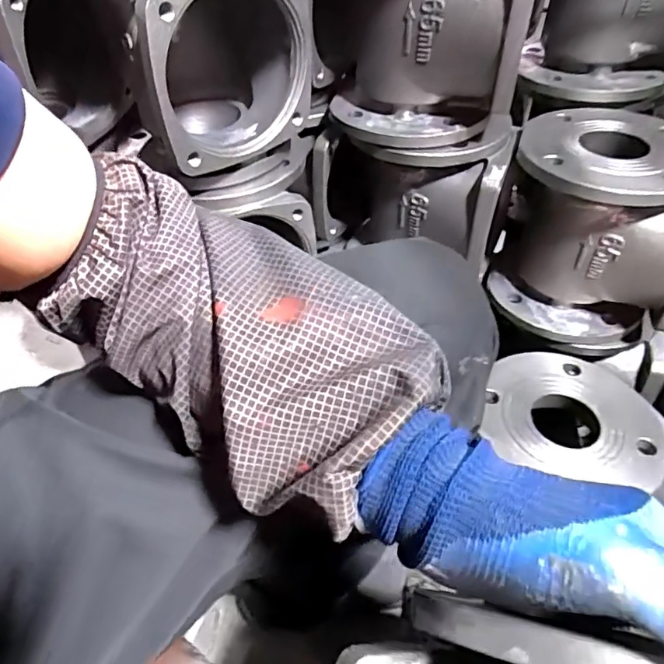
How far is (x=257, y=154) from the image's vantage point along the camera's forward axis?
1.612 ft

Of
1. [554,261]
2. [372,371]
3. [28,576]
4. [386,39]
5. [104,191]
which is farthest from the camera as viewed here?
[554,261]

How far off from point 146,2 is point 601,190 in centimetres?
39.9

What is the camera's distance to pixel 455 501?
20.4cm

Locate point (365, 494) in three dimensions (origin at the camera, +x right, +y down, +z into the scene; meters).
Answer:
(0.013, 0.064, 0.221)

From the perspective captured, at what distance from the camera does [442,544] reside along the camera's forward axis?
207 mm

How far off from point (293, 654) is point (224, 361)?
475 mm

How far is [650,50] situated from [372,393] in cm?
58.6

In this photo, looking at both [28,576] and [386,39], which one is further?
[386,39]

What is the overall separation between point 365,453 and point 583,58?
595mm

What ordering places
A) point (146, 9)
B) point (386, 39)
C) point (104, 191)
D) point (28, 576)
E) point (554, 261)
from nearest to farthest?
point (104, 191) → point (28, 576) → point (146, 9) → point (386, 39) → point (554, 261)

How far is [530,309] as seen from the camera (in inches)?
25.31

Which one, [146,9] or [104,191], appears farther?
[146,9]

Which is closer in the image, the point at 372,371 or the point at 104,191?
the point at 372,371

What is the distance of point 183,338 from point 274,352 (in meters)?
0.044

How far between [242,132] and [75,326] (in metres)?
0.294

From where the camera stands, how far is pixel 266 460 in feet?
0.766

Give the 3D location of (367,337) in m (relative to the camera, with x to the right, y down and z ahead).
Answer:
(0.015, 0.002, 0.238)

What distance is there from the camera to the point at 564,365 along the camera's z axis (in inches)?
23.68

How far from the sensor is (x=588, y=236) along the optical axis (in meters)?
0.554

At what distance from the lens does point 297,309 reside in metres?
0.244

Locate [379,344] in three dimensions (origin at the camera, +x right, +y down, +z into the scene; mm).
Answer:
(20, 5, 236)

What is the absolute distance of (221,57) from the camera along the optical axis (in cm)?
51.6
